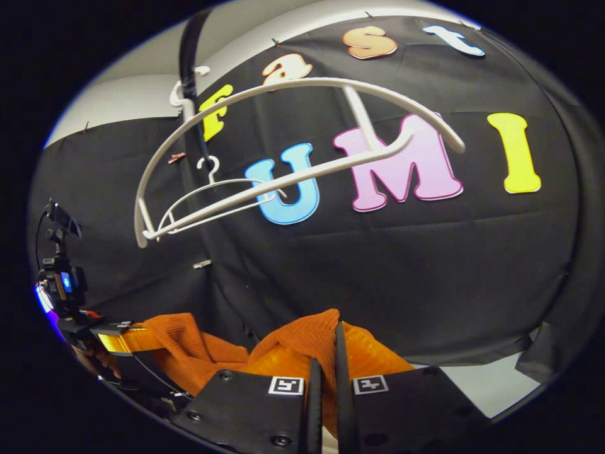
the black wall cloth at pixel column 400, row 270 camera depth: 62 cm.
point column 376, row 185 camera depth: 57 cm.
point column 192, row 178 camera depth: 98 cm.
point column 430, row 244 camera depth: 54 cm.
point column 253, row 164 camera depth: 77 cm.
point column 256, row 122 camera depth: 70 cm.
